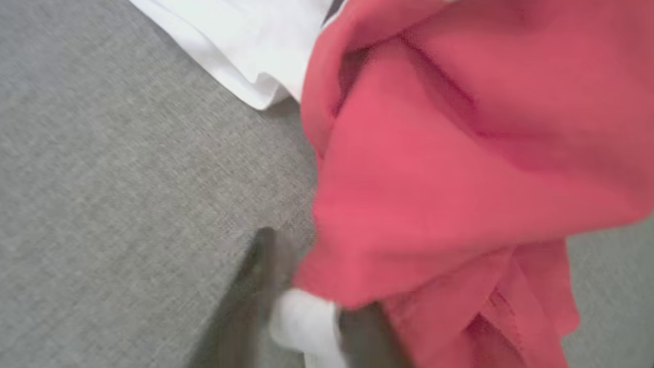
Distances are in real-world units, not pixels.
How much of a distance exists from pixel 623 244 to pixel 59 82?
0.271m

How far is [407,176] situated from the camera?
0.079 m

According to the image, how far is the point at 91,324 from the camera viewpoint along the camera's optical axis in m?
0.084

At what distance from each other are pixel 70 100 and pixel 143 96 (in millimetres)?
24

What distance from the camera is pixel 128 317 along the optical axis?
88 mm

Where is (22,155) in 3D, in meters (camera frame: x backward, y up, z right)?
(-0.089, 0.010, -0.098)

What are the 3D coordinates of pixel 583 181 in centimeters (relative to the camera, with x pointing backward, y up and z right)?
(-8.5, 0.0, 6.7)

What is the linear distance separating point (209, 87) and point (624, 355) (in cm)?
24.9

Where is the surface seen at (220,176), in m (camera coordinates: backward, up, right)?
(-0.106, 0.003, -0.037)

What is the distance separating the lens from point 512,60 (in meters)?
0.083

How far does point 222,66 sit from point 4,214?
0.284 ft

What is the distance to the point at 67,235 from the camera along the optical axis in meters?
0.088

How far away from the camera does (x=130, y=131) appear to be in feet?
0.329

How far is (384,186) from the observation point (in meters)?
0.079

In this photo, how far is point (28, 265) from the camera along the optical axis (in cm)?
8.3

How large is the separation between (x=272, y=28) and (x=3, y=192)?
4.14 inches

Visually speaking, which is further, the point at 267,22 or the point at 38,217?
the point at 267,22

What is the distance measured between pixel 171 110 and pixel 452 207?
0.313 ft

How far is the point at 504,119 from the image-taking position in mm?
86

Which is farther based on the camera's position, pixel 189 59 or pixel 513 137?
pixel 189 59

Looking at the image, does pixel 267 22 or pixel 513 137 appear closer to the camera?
pixel 513 137
